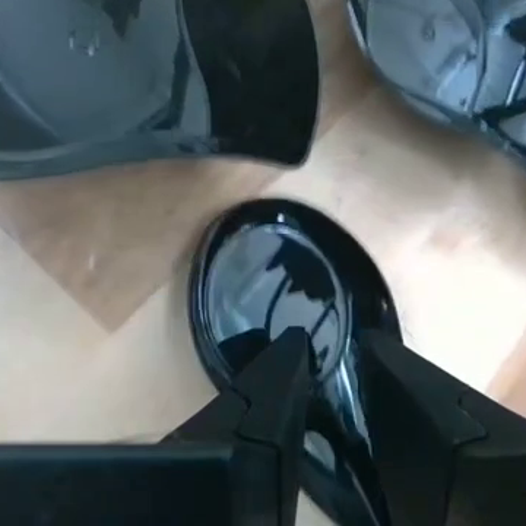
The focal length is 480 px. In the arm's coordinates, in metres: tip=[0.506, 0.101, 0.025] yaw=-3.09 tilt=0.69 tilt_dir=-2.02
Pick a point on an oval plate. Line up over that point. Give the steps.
Oval plate: at (276, 294)
Where the gripper would land: (317, 346)
Offset right in the picture ≈ -0.010 m
Offset up in the picture ≈ 0.012 m
Picture right, in the arm's axes = (cos(yaw), sin(yaw)) = (cos(-3.09), sin(-3.09)) = (-0.999, -0.052)
Picture up, in the arm's axes = (-sin(yaw), cos(yaw)) = (0.052, -0.999)
Move = offset right × picture right + offset up × picture up = -0.010 × (-0.999, -0.052) + 0.012 × (0.052, -0.999) = (0.011, -0.011) m
Target = tip + move = (0.506, 0.101) + (0.011, -0.011) = (0.517, 0.090) m
Length of the move = √(0.011² + (-0.011)²) = 0.016 m
Already lined up (within 0.02 m)? 0.016 < 0.02, so yes
